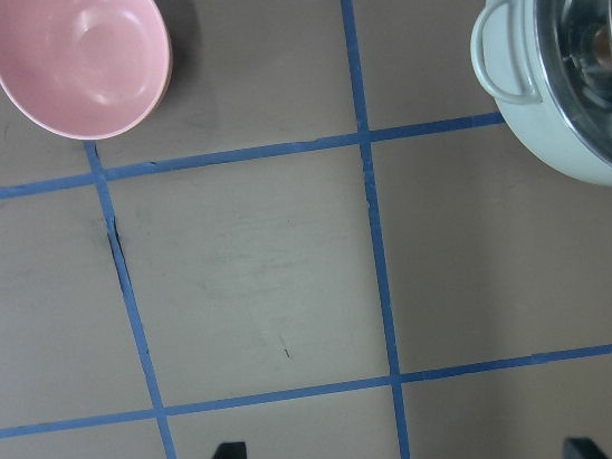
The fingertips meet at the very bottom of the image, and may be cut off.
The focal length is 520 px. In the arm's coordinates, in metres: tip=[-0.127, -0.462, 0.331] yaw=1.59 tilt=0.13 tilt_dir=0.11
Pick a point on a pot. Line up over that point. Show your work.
Pot: at (552, 60)
Going straight down, the gripper lands at: (368, 243)
Error right in the picture ≈ 0.113 m
Error up in the picture ≈ 0.142 m
Picture right, in the arm's axes = (cos(yaw), sin(yaw)) = (cos(1.59), sin(1.59)) = (-0.019, 1.000)
Picture up, in the arm's axes = (-sin(yaw), cos(yaw)) = (-1.000, -0.019)
Move = error right × picture right + error up × picture up = 0.113 × (-0.019, 1.000) + 0.142 × (-1.000, -0.019) = (-0.144, 0.110) m
Goal = tip + move = (-0.127, -0.462) + (-0.144, 0.110) = (-0.271, -0.352) m
Distance to move = √((-0.144)² + 0.110²) = 0.181 m
Lined up to begin with (within 0.02 m)? 0.181 ≥ 0.02, so no
